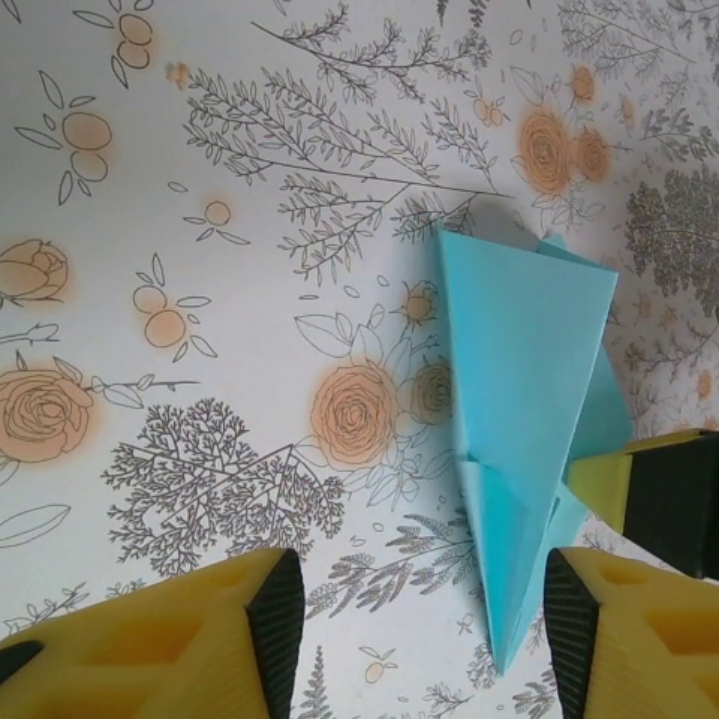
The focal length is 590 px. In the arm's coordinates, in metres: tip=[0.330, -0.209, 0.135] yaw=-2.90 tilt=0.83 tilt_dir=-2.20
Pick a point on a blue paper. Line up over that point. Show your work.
Blue paper: pixel (538, 396)
Where the gripper would land: (182, 484)
Offset right in the image ≈ 0.127 m
Offset up in the image ≈ 0.025 m
Image right, in the arm's axes = (cos(yaw), sin(yaw)) = (cos(-2.90), sin(-2.90)) = (-0.971, -0.239)
Image up, in the arm's axes = (-sin(yaw), cos(yaw)) = (0.239, -0.971)
Move = offset right * image right + offset up * image up = 0.127 * (-0.971, -0.239) + 0.025 * (0.239, -0.971) = (-0.117, -0.055) m
New position = tip + move = (0.330, -0.209) + (-0.117, -0.055) = (0.213, -0.264) m
Length of the move = sqrt((-0.117)^2 + (-0.055)^2) = 0.129 m
Already lined up (within 0.02 m)? 0.129 >= 0.02, so no
